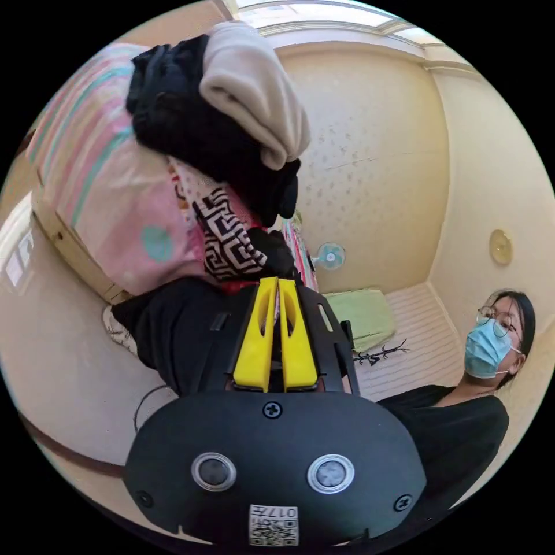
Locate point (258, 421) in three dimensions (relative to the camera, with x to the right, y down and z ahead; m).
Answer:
(-0.007, 0.046, 0.042)

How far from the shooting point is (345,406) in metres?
0.04

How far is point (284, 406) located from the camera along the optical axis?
4.6cm

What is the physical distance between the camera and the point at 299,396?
4.9 centimetres

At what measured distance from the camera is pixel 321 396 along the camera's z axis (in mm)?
49

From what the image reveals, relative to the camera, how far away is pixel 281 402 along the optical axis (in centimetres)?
4.8

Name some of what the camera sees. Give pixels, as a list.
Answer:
- small fan (330, 255)
- black-and-white patterned cloth (228, 240)
- cream garment (254, 87)
- bed (98, 191)
- pale yellow wall (375, 167)

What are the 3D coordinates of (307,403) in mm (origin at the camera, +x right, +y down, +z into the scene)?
(10, 42, 47)

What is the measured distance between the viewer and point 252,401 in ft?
0.16

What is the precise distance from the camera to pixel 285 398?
1.93 inches

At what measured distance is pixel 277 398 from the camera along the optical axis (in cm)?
4.9
